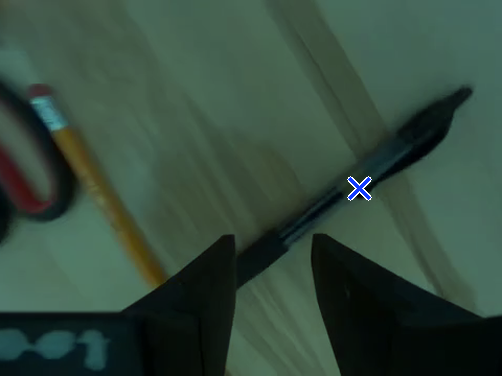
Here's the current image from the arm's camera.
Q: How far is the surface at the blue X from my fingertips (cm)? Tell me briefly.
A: 4.6 centimetres from the fingertips.
